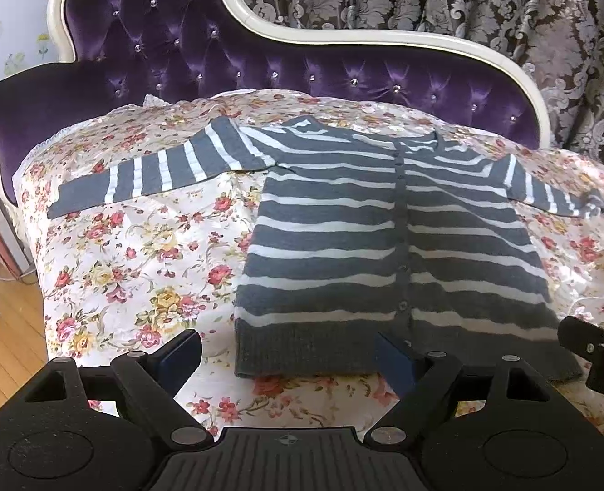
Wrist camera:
| the floral cover near [133, 265] range from camera | 32.2 centimetres |
| the surface at [468, 374] vs the surface at [568, 221] nearer | The surface at [468, 374] |
| foreground pick, the surface at [325, 143] vs the surface at [197, 286] | The surface at [197, 286] |
| distance between the surface at [325, 143] and the floral cover near [133, 265] | 30.5 centimetres |
| the surface at [129, 71] vs the surface at [458, 144] depth delta | 16.1 centimetres |
